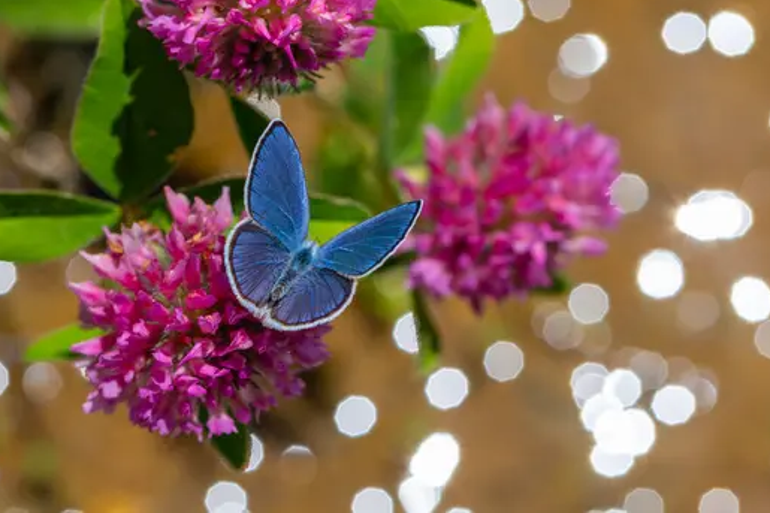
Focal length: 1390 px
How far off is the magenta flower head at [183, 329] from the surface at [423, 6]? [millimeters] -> about 42 millimeters
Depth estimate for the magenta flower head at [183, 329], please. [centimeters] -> about 14 centimeters
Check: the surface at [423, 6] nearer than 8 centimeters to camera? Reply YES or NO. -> NO
